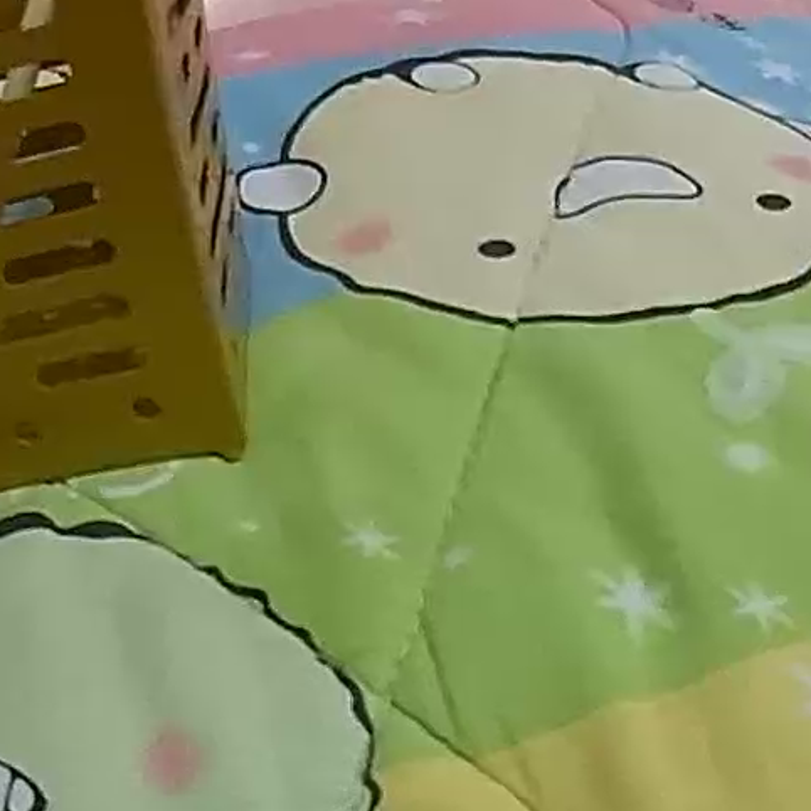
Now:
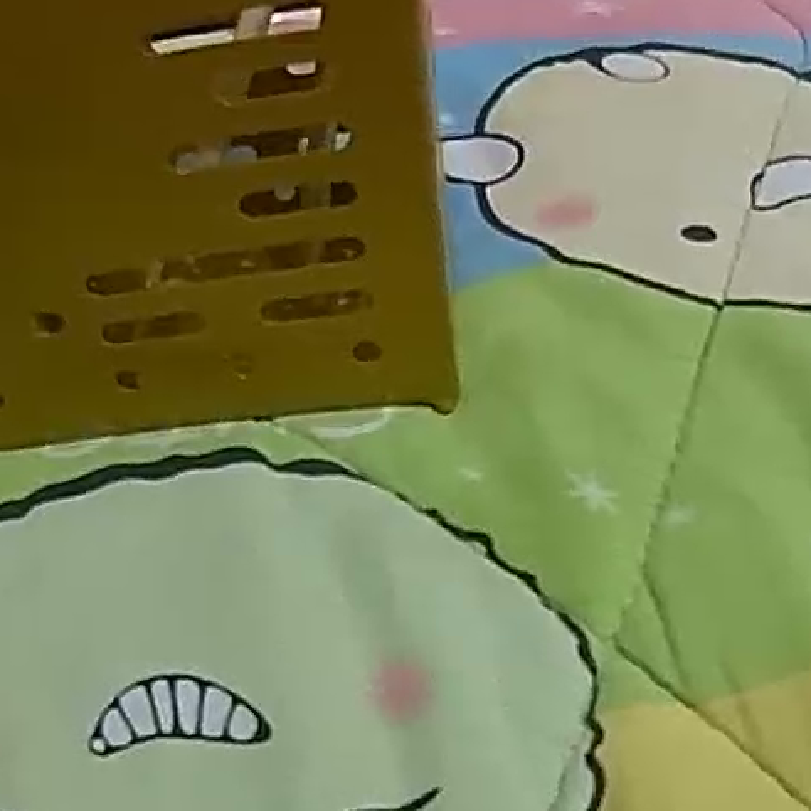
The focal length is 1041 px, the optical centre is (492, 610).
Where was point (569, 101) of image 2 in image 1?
[375, 119]
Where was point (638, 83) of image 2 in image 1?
[448, 93]
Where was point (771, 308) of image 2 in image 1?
[566, 323]
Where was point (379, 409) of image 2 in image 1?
[165, 463]
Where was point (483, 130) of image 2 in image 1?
[288, 156]
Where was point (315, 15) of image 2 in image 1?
[62, 73]
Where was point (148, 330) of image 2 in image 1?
out of view
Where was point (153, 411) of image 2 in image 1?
out of view
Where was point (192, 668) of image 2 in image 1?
out of view
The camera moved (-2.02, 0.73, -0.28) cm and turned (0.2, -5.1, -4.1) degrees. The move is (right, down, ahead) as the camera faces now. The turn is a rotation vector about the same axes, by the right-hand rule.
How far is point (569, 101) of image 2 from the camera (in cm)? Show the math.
Match in image 1: (375, 119)
Lens distortion: too large to triangulate
Depth by eye ≈ 26.1 cm
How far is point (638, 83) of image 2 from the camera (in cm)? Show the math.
Match in image 1: (448, 93)
Lens distortion: too large to triangulate
Depth by eye ≈ 26.6 cm
